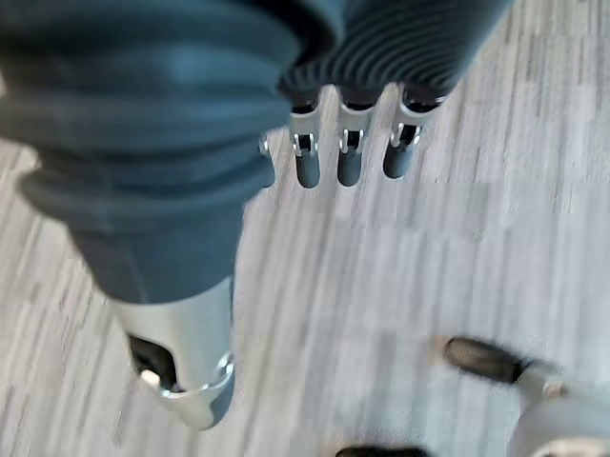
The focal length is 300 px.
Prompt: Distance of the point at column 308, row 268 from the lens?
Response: roughly 0.667m

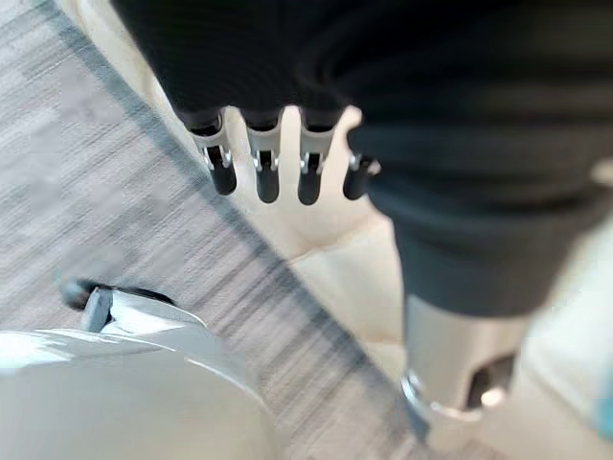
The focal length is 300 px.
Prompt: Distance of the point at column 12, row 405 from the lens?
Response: roughly 0.145m

